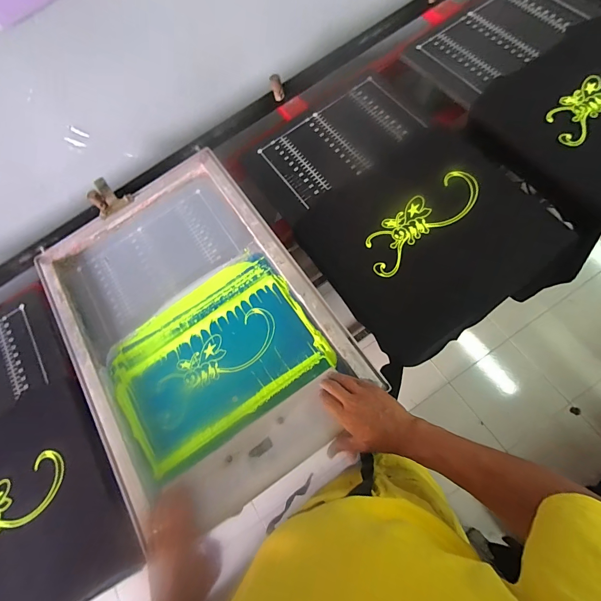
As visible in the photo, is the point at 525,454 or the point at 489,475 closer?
the point at 489,475

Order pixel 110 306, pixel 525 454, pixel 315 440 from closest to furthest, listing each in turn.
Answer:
pixel 315 440
pixel 110 306
pixel 525 454

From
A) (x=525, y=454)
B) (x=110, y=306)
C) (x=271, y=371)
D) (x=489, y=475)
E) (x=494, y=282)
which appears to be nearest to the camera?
(x=489, y=475)

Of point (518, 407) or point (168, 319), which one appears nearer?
point (168, 319)

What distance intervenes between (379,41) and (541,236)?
2.036 ft

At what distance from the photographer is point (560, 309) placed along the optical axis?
1.296 metres

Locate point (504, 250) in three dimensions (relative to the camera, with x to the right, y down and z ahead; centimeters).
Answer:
(46.3, -11.4, 75.7)

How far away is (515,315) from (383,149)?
3.085ft

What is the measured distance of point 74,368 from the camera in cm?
64.0

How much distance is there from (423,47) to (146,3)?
604mm

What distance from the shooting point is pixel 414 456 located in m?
0.434

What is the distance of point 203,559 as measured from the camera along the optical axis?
46.4 cm

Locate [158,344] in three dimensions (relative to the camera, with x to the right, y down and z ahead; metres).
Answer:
(-0.277, 0.085, 0.650)

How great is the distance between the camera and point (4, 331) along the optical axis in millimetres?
710

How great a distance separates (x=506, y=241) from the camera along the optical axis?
0.749 metres

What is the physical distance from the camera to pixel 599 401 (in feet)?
3.914

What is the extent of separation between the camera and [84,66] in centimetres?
66.4

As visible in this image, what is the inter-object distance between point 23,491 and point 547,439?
4.986 feet

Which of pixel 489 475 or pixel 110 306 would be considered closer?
pixel 489 475

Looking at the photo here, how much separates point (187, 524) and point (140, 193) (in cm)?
66.2

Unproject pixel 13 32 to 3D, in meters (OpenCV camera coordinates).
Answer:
(-0.476, -0.445, 0.553)

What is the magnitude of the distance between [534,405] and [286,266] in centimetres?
120.8

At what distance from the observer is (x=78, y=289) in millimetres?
709
